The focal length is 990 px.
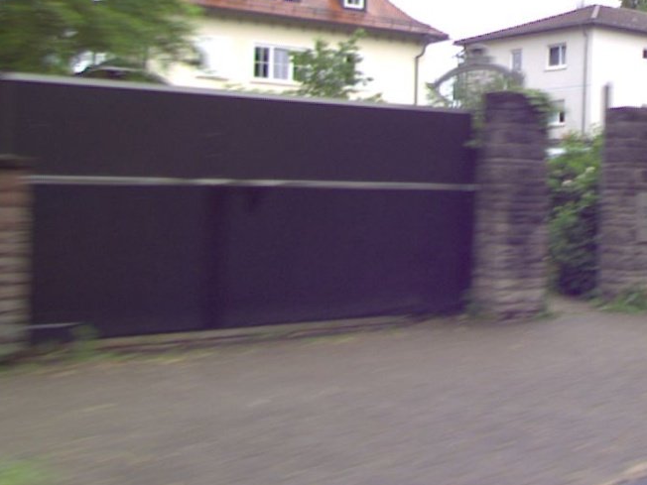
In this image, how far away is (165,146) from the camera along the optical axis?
28.0ft

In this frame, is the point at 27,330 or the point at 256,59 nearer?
the point at 27,330

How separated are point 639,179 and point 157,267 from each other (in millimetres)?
5299

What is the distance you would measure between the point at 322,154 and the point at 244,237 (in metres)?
1.02

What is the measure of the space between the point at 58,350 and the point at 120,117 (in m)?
1.82

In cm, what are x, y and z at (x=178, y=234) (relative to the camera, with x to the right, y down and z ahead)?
(-117, -8, 867)

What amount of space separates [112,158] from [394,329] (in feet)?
9.17

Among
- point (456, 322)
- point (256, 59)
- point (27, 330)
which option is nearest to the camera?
point (27, 330)

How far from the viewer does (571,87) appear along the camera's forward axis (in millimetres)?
46738

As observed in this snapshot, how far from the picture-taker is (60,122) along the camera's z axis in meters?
8.15

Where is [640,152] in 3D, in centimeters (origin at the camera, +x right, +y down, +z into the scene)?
(352, -96, 1059)

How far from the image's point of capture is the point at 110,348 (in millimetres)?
8515

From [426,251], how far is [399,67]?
3454 cm

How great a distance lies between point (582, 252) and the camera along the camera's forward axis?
11.8 meters

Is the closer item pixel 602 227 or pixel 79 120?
pixel 79 120

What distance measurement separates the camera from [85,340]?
27.2ft

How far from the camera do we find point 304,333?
30.0 feet

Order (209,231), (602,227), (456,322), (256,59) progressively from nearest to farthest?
(209,231)
(456,322)
(602,227)
(256,59)

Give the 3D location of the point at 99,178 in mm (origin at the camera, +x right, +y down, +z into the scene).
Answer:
(-1724, -507, 8343)

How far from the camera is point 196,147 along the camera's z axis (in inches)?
342

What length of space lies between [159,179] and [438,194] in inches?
109

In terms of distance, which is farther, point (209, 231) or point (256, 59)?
point (256, 59)

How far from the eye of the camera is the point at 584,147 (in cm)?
1337
